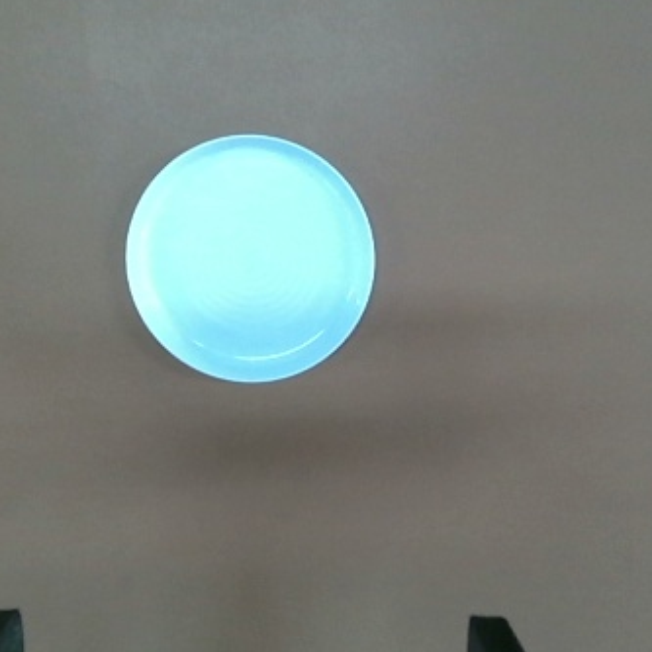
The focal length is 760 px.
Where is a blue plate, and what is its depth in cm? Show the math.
Position in the image: (251, 255)
Endpoints: (126, 259), (374, 259)
Span in pixels = 374 - 126 = 248 px
Physical span ~ 18.5 cm
Distance = focal length * physical span / span in pixels = 760 * 18.5 / 248 = 56.7 cm
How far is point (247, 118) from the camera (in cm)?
55.4
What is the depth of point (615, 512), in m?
0.65
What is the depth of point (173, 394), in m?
0.61
